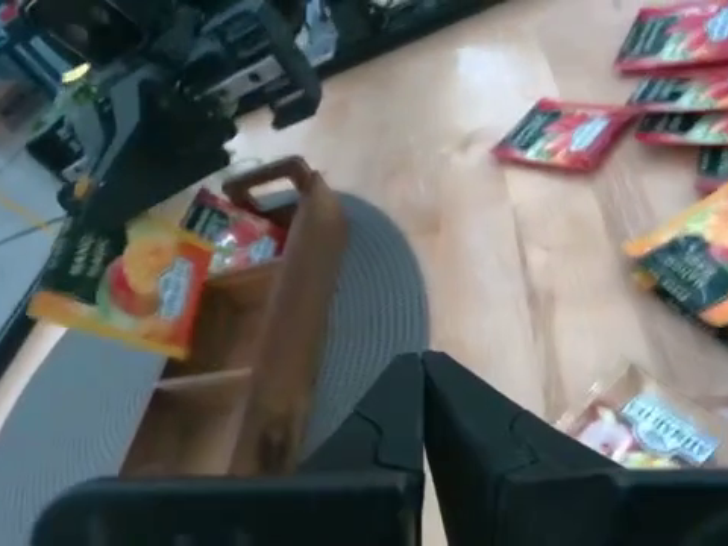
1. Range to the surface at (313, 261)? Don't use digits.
thirty-two centimetres
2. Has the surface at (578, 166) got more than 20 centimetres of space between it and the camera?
yes
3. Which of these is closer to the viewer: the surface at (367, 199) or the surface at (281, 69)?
the surface at (281, 69)
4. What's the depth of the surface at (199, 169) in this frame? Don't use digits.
twenty-six centimetres
